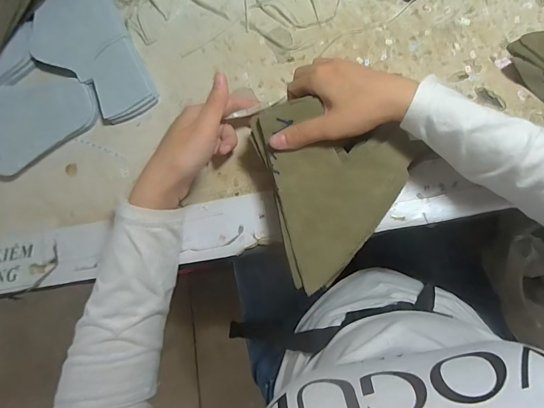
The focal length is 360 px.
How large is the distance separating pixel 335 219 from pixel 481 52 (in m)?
0.251

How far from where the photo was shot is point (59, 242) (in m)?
0.409

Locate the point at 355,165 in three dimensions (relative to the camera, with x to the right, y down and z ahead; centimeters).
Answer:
(7.3, -3.3, 29.6)

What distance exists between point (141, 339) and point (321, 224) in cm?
18.4

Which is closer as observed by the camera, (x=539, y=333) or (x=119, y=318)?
(x=119, y=318)

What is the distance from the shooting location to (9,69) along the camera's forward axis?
0.426 m

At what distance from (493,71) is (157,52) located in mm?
372

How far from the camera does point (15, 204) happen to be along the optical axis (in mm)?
424

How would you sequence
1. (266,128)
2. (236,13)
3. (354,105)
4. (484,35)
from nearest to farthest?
(354,105) < (266,128) < (484,35) < (236,13)

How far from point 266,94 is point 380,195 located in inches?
6.84

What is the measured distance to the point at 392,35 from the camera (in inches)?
14.35

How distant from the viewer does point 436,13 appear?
35.8cm

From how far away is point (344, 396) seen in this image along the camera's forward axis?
22.6 centimetres

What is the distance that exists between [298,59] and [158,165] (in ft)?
0.627

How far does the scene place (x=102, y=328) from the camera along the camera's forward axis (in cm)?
31.6

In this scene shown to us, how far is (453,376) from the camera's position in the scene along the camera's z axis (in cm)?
21.3

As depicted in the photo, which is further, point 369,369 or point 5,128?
point 5,128

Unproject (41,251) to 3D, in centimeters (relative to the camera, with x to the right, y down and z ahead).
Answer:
(-23.1, 4.5, 40.9)

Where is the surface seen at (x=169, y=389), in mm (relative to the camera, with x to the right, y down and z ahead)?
(-304, 572, 1217)

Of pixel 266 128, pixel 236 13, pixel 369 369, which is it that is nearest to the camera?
pixel 369 369

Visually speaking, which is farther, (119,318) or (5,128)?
(5,128)

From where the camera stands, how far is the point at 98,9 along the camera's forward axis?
42.6 centimetres

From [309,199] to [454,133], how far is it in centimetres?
13.0
